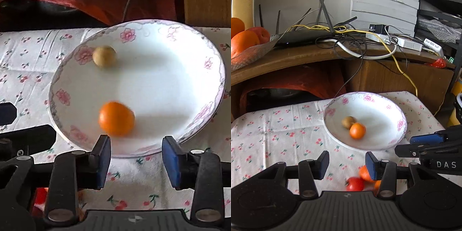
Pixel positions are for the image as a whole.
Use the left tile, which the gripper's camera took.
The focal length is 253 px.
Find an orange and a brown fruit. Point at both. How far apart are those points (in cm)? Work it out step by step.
Orange: at (116, 118), depth ≈ 21.4 cm
Brown fruit: at (104, 56), depth ≈ 27.9 cm
Difference in the image plane ≈ 6.2 cm
Depth difference = 27.9 − 21.4 = 6.5 cm
Distance = √(difference in the image plane² + depth difference²) = √(6.2² + 6.5²) = 9.0 cm
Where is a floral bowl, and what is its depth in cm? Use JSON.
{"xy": [203, 58], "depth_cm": 24.4}
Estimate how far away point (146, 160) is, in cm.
20.8
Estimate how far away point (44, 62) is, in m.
0.315
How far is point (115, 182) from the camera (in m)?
0.199
